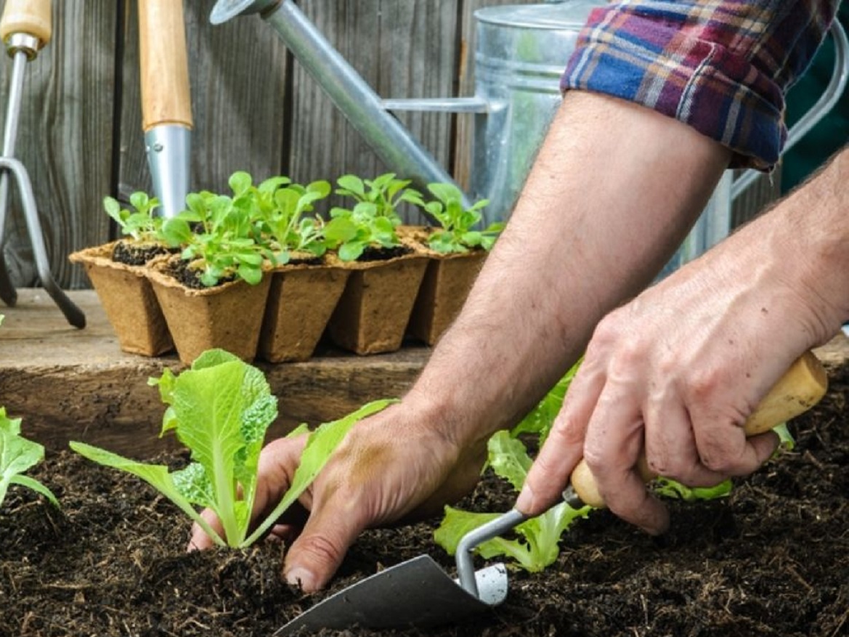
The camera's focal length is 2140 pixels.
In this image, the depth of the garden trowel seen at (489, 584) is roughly 109.6 centimeters.
